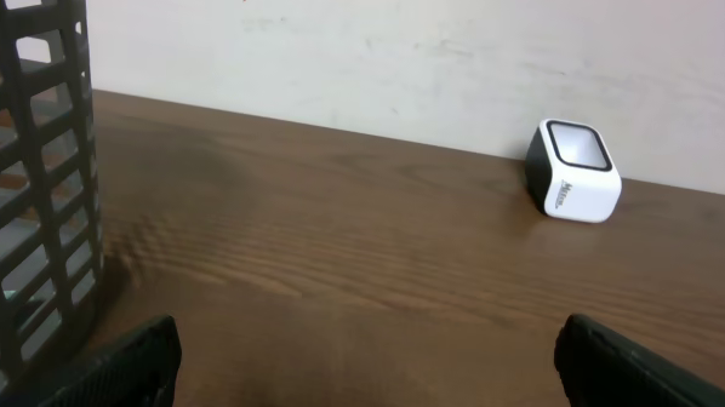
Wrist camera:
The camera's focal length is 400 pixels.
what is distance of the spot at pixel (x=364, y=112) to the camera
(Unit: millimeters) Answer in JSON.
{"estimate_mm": 598}
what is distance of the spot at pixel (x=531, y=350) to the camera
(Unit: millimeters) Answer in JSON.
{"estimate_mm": 309}
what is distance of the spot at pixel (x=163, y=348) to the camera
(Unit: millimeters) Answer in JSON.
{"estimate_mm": 89}
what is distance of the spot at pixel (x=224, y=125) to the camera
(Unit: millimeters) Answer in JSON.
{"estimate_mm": 559}
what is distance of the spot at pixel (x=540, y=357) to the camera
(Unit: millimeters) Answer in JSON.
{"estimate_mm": 305}
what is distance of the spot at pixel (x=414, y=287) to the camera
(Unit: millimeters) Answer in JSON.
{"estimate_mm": 349}
